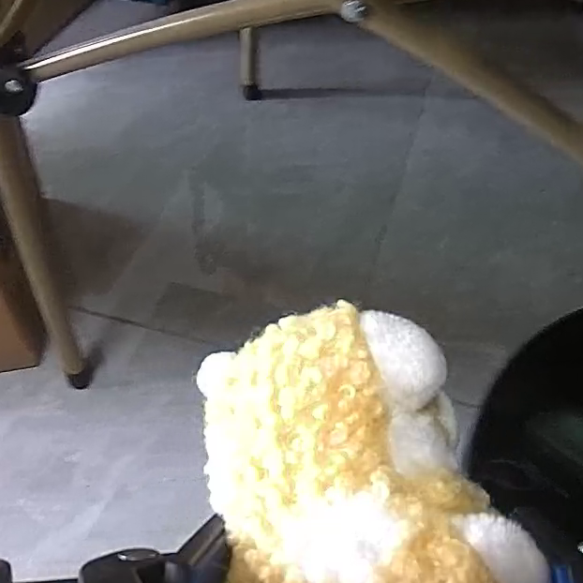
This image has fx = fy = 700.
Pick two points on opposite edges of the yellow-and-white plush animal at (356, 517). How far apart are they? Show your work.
Physical span ~ 4.7 cm
Edges: (228, 534), (487, 500)
Span in the image = sqrt((487 - 228)**2 + (534 - 500)**2) = 261 px
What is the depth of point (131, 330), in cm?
60.2
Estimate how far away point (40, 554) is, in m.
0.48
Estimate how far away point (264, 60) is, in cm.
85.1
